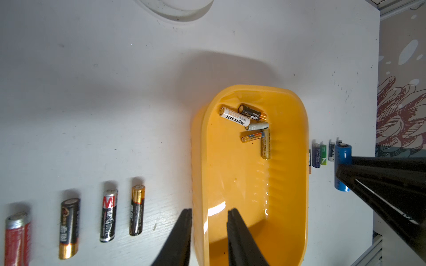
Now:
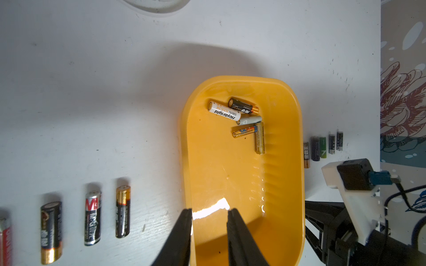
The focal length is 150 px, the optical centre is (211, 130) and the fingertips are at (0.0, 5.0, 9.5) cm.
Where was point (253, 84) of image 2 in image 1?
[263, 92]
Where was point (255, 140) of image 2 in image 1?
[262, 146]
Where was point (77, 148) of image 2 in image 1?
[96, 147]
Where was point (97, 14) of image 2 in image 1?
[122, 20]
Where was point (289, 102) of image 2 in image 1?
[296, 111]
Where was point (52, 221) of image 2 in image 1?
[71, 217]
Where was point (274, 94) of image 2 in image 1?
[282, 102]
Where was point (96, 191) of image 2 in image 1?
[113, 189]
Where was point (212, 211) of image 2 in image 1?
[219, 212]
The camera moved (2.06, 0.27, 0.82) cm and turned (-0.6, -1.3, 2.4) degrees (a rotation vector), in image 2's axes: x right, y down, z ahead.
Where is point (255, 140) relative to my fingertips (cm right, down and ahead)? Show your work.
Same point in image 1: (262, 146)
Lens distortion: small, but non-square pixels can throw off triangulation
Depth by eye ~ 24.5 cm
Right of the camera ~ 7.3 cm
Down from the camera ~ 1.5 cm
From the fingertips = (right, down, depth) - fingertips = (7.3, 1.5, 24.5) - (0.0, 5.0, 9.5) = (7.3, -3.5, 15.0) cm
Between the fingers? no
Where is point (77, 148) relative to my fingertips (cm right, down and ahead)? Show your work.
Same point in image 1: (96, 147)
Lens distortion: small
Without the rotation = (96, 147) rotated by (0.6, 1.3, -2.4) degrees = (102, 150)
Parallax in x = 102 - 77 = 25 px
Pixels from centre = 102 - 211 = -109 px
Depth = (focal length * move right - pixels from centre * move ahead) / parallax = (150 * 2.06 - (-109) * 0.82) / 25 = (309 - (-89.38)) / 25 = 398.38 / 25 = 15.9 cm
Right of the camera = (x - centre x) * depth / focal length = (77 - 211) * 15.9 / 150 = -14.2 cm
Down from the camera = (y - centre y) * depth / focal length = (148 - 130) * 15.9 / 150 = 1.9 cm
From the fingertips = (right, down, depth) - fingertips = (-14.2, 1.9, 15.9) - (0.0, 5.0, 9.5) = (-14.2, -3.1, 6.4) cm
Between the fingers? no
